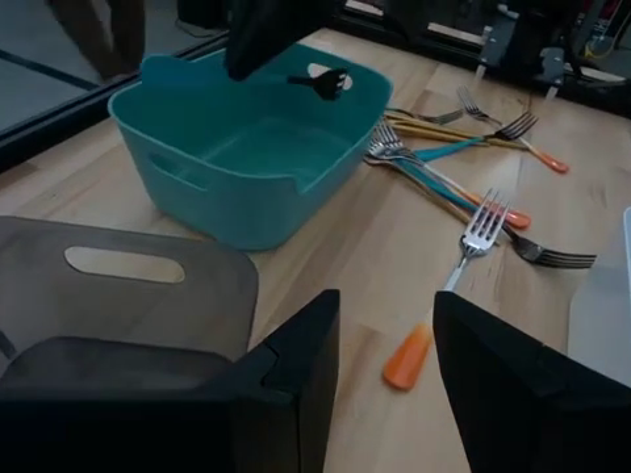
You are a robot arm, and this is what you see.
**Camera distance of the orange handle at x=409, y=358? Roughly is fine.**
261 millimeters

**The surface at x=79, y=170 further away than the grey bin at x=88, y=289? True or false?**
true

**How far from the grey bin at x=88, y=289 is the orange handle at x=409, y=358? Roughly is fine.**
185 millimeters

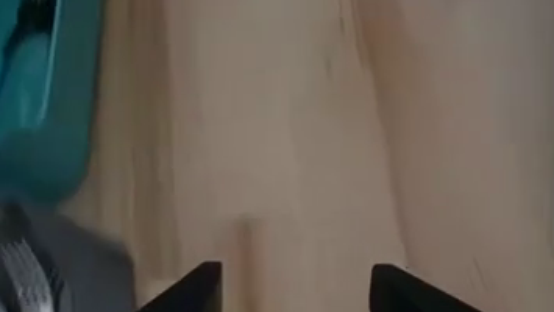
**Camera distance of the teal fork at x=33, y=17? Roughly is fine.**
336 millimeters

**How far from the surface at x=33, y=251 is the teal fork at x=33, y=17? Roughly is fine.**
157 millimeters

